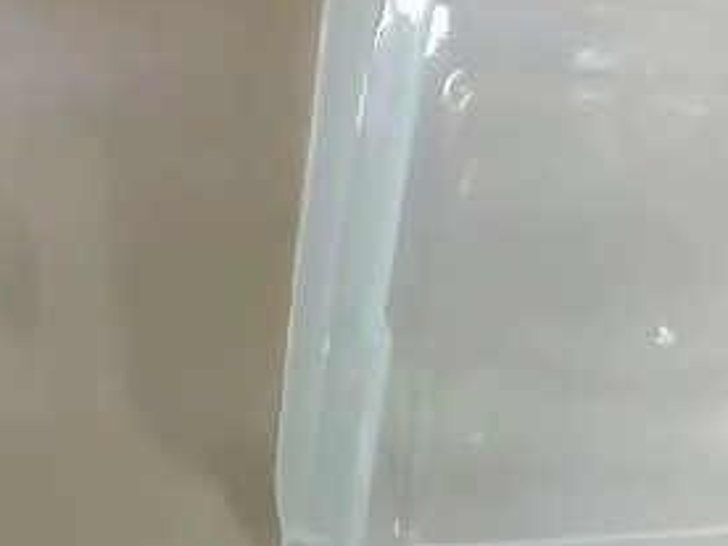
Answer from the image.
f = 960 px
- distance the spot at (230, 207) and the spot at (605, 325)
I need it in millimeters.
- 92 millimeters.
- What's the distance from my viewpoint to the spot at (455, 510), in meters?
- 0.219 meters.
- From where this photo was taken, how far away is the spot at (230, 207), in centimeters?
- 18.7 centimeters.
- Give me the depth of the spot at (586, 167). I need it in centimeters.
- 20.8 centimeters.
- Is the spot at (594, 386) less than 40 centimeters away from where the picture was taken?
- Yes.
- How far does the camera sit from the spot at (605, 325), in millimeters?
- 219 millimeters.
